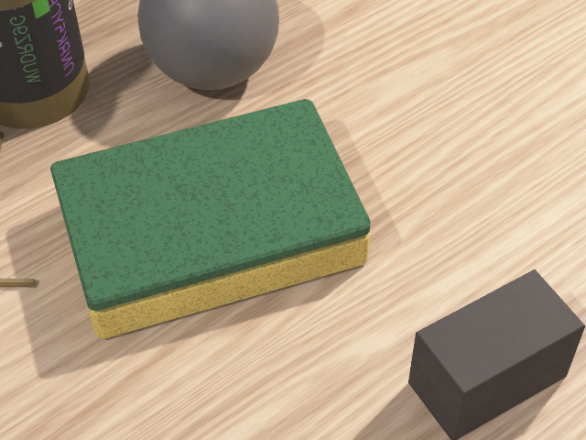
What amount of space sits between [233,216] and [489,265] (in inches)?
3.77

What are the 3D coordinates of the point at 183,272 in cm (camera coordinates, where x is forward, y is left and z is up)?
(37.6, 3.7, -1.8)

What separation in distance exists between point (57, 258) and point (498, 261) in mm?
163

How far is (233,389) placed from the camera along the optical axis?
1.234 ft

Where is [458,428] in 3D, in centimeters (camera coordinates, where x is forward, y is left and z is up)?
(35.7, -5.3, -6.7)

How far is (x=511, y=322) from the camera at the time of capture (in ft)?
1.158

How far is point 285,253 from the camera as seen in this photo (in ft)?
1.256

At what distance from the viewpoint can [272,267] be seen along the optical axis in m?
0.387

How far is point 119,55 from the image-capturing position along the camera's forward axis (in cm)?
47.5

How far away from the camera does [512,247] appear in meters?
0.412

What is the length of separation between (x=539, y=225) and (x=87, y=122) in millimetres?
185

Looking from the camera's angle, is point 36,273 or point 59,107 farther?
point 59,107

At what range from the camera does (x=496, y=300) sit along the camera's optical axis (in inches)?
14.10

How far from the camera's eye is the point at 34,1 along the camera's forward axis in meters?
0.404

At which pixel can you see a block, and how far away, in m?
(493, 354), 0.346 m

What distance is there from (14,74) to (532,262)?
20.8 centimetres

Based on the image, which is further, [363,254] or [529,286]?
[363,254]

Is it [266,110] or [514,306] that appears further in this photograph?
[266,110]
